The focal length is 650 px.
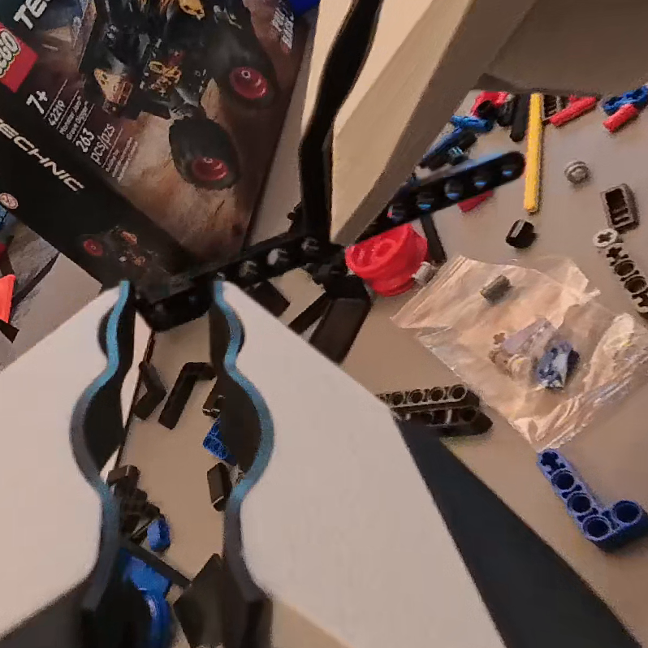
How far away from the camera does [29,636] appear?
0.059m

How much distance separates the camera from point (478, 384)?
0.246 m

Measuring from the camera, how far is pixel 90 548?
0.226 feet

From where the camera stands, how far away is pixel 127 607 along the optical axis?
0.259 metres

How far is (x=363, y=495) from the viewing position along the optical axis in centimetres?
8.4

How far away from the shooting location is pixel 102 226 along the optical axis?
35.0cm

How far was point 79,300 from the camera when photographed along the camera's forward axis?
558 mm
